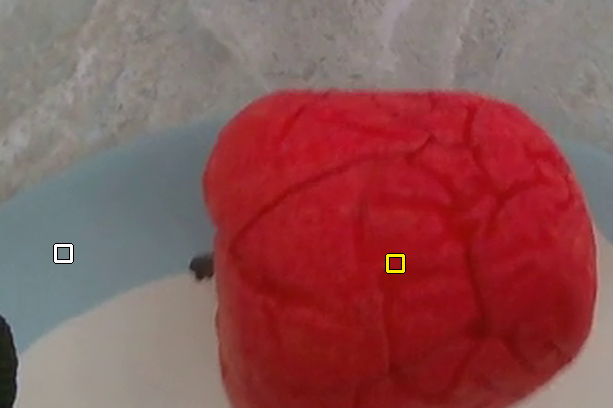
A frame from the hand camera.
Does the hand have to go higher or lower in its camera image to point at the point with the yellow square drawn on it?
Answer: up
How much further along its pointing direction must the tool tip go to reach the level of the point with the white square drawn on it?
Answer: 4.4 cm
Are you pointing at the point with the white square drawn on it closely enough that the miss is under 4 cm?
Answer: no
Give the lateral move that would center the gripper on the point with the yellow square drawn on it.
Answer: 0.6 cm to the right
